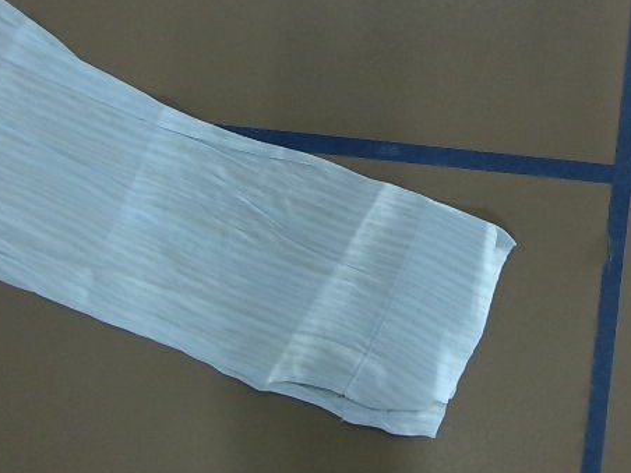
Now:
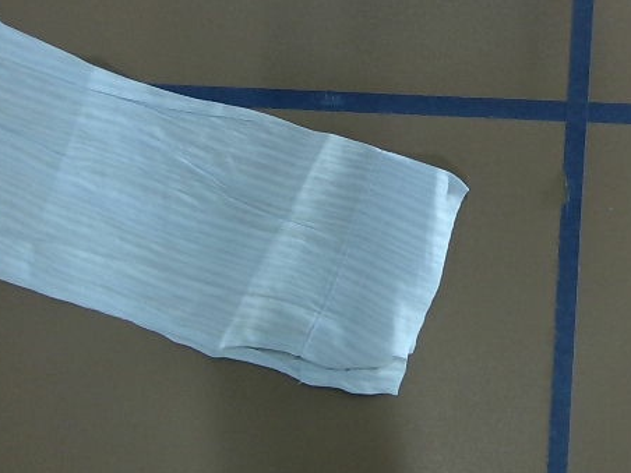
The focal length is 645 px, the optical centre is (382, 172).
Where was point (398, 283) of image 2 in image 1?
[443, 330]
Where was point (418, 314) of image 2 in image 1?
[460, 361]
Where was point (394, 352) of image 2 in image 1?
[435, 396]
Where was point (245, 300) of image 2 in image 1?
[294, 338]
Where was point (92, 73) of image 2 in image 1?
[162, 111]
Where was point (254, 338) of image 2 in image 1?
[301, 375]
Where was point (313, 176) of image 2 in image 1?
[367, 222]
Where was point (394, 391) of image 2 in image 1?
[432, 434]
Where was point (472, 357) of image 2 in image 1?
[510, 406]
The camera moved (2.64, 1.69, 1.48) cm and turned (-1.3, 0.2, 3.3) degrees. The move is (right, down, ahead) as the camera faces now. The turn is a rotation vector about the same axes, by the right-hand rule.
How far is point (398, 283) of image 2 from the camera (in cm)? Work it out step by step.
Match in image 1: (443, 330)
Lens distortion: small
With the camera's turn undone = (443, 330) rotated by (1.3, -0.2, -3.3) degrees = (449, 311)
Disparity in x = 449 - 398 = 51 px
Pixels from centre = 449 - 382 = 67 px
Depth = (focal length * move right - pixels from centre * move ahead) / disparity = (645 * 2.64 - 67 * 1.48) / 51 = (1702.8 - 99.16) / 51 = 1603.64 / 51 = 31.4 cm
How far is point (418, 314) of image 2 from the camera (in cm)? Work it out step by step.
Match in image 1: (460, 361)
Lens distortion: small
With the camera's turn undone = (460, 361) rotated by (1.3, -0.2, -3.3) degrees = (467, 340)
Disparity in x = 467 - 418 = 49 px
Pixels from centre = 467 - 382 = 85 px
Depth = (focal length * move right - pixels from centre * move ahead) / disparity = (645 * 2.64 - 85 * 1.48) / 49 = (1702.8 - 125.8) / 49 = 1577 / 49 = 32.2 cm
